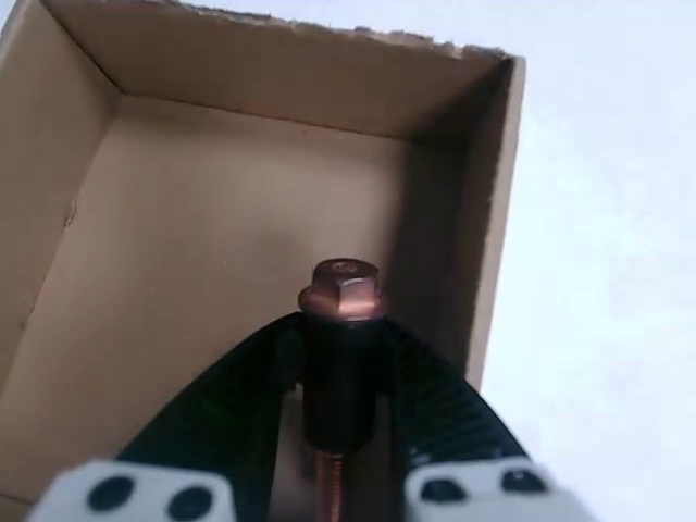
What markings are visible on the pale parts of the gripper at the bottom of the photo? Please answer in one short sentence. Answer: Each pale part bears two dark, round spots.
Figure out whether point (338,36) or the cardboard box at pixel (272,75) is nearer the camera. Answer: Closer: point (338,36)
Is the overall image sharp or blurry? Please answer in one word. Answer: Blurry
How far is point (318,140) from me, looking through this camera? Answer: Close to 20.7cm.
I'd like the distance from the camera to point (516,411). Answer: Point (516,411) sits about 17.1cm away.
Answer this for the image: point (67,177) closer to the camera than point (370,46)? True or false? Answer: false
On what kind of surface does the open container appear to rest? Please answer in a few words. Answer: A plain white surface
